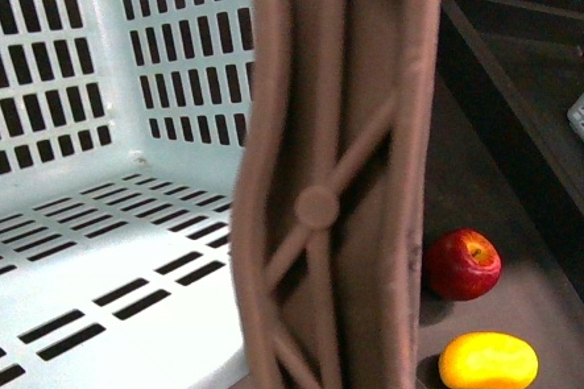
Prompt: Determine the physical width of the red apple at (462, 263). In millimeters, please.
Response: 84mm

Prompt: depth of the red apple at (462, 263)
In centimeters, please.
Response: 56.6cm

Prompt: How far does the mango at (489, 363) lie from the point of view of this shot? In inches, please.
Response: 20.3in

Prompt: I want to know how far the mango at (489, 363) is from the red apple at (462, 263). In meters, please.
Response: 0.109m

